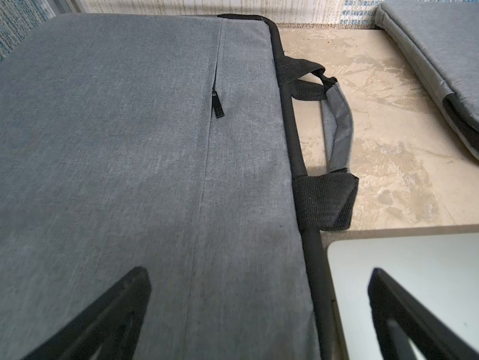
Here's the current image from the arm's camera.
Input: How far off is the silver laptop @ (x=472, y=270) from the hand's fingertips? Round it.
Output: Looks like 15 cm.
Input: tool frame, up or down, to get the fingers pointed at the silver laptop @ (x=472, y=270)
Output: Shift down.
